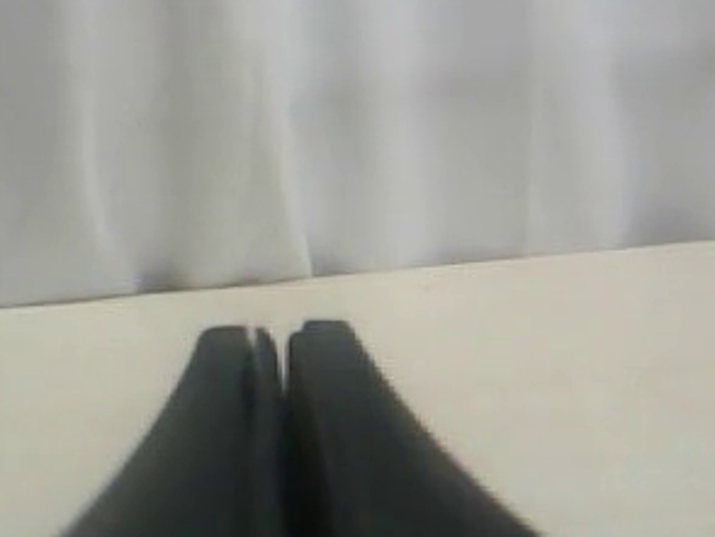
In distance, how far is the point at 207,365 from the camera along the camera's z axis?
10.4 centimetres

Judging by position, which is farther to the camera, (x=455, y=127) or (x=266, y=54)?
(x=455, y=127)

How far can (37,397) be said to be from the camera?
23.80 inches

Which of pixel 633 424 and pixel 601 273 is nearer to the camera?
pixel 633 424

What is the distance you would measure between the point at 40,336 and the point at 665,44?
39.3cm

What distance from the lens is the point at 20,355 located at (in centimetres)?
64.5

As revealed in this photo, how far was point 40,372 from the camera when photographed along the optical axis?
0.628m

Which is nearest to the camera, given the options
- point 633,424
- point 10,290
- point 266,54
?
point 633,424

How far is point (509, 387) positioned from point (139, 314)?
21.7 cm

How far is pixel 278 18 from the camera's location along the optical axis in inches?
25.48

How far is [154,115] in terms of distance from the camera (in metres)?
0.660

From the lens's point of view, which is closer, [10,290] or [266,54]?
[266,54]

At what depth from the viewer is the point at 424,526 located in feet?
0.261

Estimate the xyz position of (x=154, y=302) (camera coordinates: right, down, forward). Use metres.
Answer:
(-0.118, 0.020, 0.696)

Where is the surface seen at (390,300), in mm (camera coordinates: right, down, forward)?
(18, 18, 690)

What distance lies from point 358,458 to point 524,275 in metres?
0.631

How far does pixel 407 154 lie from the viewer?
70.2 cm

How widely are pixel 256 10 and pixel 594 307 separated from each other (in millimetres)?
246

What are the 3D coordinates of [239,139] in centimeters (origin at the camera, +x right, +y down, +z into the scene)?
(-6.6, -7.2, 66.7)

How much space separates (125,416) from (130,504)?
20.27 inches

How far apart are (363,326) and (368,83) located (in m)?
0.139

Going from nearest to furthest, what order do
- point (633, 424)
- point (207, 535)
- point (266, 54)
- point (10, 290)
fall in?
point (207, 535) < point (633, 424) < point (266, 54) < point (10, 290)

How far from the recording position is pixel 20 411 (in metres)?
0.593
